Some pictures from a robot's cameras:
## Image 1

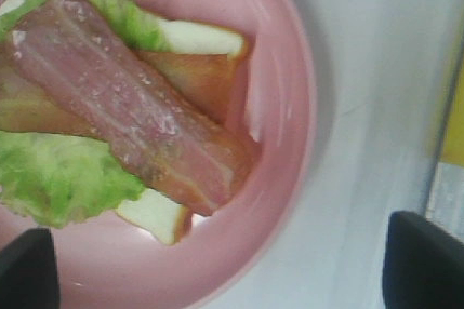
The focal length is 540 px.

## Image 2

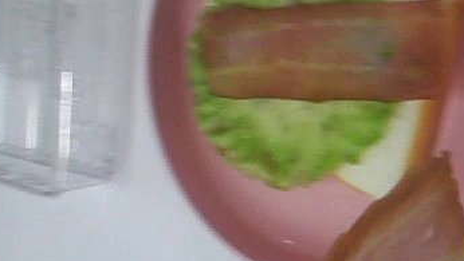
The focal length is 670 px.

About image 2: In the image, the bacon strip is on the right.
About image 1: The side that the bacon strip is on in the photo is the left.
